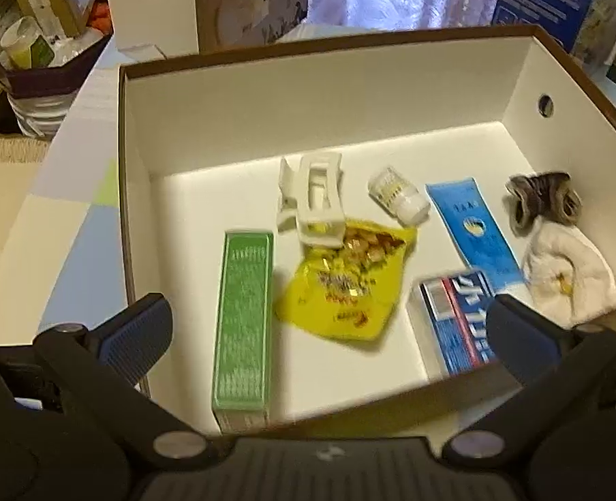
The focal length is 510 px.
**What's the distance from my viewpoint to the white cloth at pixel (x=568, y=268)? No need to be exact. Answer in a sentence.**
The range from the camera to the white cloth at pixel (x=568, y=268) is 13 in.

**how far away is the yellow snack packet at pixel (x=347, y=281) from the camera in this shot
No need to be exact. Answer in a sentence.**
The camera sees the yellow snack packet at pixel (x=347, y=281) at a depth of 14 in.

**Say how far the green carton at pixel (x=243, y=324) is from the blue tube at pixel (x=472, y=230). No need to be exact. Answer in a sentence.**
Taking depth into account, the green carton at pixel (x=243, y=324) and the blue tube at pixel (x=472, y=230) are 8 in apart.

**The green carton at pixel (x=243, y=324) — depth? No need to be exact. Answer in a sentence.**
The green carton at pixel (x=243, y=324) lies at roughly 11 in from the camera.

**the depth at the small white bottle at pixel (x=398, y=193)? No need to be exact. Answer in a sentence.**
The distance from the camera to the small white bottle at pixel (x=398, y=193) is 15 in.

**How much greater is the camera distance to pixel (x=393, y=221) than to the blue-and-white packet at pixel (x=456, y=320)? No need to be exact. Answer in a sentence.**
How much farther pixel (x=393, y=221) is than the blue-and-white packet at pixel (x=456, y=320) from the camera: 3 in.

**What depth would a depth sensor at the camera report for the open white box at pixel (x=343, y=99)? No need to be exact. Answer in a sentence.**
The estimated depth of the open white box at pixel (x=343, y=99) from the camera is 15 in.

